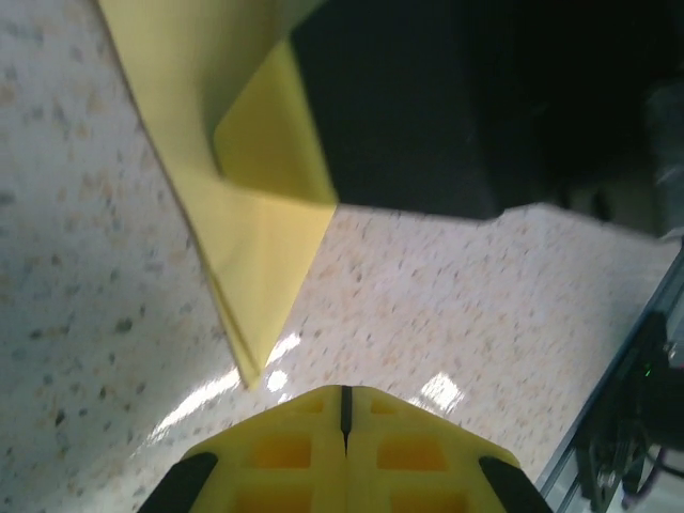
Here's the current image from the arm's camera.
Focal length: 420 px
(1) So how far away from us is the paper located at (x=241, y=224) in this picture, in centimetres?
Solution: 11.9
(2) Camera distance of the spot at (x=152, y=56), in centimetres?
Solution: 10.2
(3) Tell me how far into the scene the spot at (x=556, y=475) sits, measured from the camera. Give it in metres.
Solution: 0.261
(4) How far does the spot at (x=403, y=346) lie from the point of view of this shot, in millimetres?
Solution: 164
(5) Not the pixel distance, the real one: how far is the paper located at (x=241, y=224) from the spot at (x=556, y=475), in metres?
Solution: 0.263
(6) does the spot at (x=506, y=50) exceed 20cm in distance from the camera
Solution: No
